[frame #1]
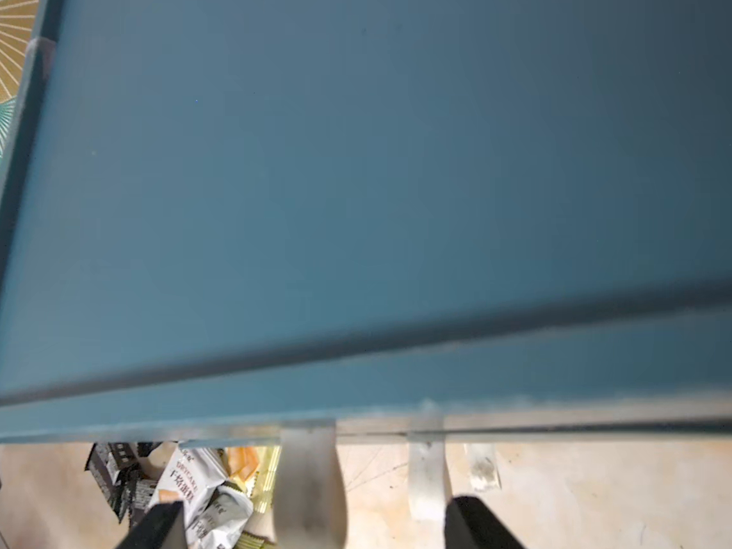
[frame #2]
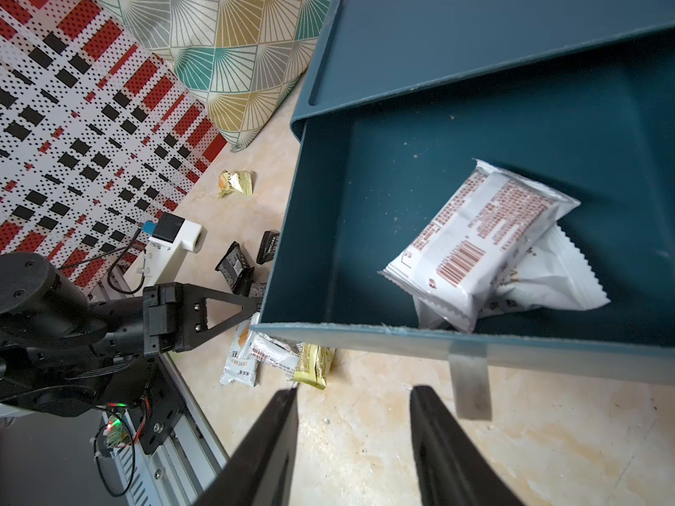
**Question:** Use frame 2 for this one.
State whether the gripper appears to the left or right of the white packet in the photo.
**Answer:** left

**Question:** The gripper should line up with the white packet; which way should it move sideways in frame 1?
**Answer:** left

